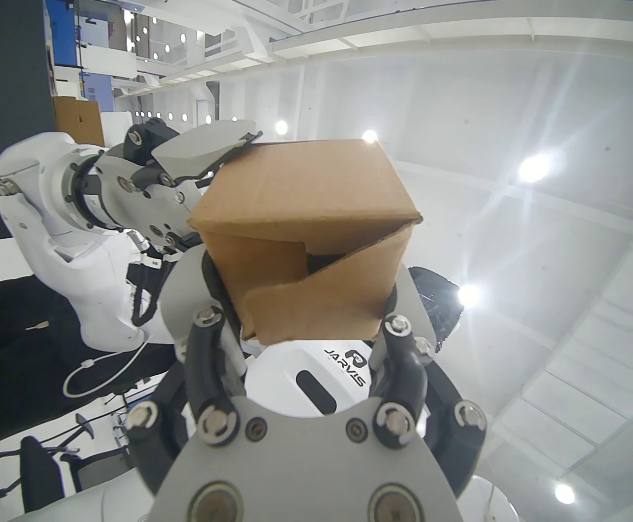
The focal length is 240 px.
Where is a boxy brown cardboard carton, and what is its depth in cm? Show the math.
Location: (284, 203)
Edges: (206, 247), (409, 236)
Size in the image = sqrt((409 - 206)**2 + (247 - 236)**2) = 203 px
Physical size ~ 7.4 cm
Distance from the camera = focal length * physical size / size in the image = 240 * 7.4 / 203 = 8.7 cm
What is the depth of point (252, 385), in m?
0.338
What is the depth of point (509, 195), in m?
3.870
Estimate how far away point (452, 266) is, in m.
4.555
